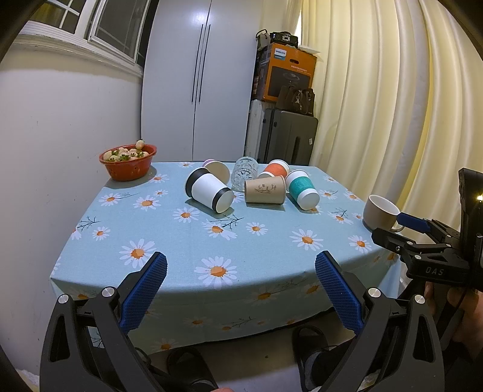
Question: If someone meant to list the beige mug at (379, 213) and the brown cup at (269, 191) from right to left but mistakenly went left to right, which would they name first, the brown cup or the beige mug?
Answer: the brown cup

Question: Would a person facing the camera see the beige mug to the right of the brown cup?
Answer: no

